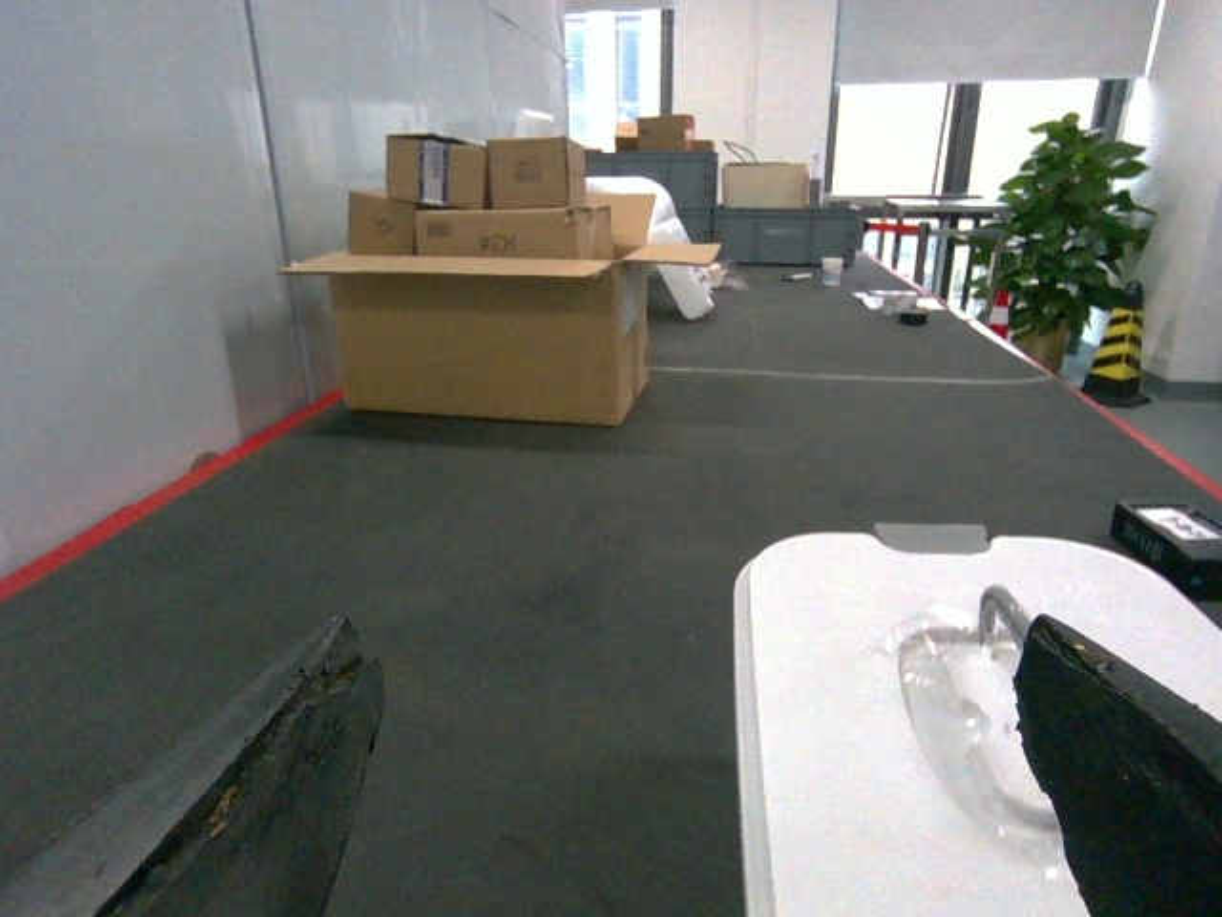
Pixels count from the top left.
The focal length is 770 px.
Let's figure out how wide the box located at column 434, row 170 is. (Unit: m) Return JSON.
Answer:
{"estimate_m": 0.098}
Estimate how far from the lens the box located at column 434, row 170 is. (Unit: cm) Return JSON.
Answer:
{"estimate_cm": 115.9}
